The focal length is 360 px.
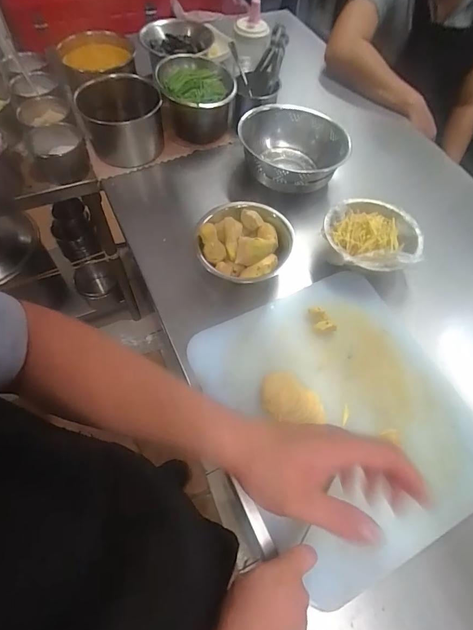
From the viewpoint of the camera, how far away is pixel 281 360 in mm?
583

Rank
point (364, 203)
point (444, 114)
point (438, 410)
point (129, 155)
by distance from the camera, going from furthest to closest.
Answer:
point (444, 114) > point (129, 155) > point (364, 203) > point (438, 410)

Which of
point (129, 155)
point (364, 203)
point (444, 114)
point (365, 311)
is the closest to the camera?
point (365, 311)

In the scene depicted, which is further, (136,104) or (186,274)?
(136,104)

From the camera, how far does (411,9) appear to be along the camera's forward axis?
40.13 inches

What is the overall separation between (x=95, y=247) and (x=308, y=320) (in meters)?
1.03

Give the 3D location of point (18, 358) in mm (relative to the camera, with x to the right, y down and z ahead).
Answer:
(-179, 36, 301)

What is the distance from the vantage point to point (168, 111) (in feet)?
2.54

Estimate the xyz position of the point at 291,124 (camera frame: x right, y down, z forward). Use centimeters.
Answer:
(12.0, -41.3, 78.6)

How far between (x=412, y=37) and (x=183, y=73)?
73.9 centimetres

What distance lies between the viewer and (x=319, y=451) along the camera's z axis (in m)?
0.28

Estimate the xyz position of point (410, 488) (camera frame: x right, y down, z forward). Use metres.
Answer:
(0.130, 0.129, 0.271)

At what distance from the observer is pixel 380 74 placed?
38.23 inches

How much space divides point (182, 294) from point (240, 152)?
0.35 m

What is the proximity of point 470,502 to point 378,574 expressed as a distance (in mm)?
150

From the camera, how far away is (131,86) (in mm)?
800

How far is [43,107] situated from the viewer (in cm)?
91.2

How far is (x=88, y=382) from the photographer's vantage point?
1.101ft

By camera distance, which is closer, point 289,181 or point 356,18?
point 289,181

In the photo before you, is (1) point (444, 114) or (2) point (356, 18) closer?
(2) point (356, 18)

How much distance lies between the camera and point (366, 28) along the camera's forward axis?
97.8 centimetres

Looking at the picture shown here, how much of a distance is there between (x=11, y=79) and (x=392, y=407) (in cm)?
118.3

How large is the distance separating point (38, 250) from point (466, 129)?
4.978 feet
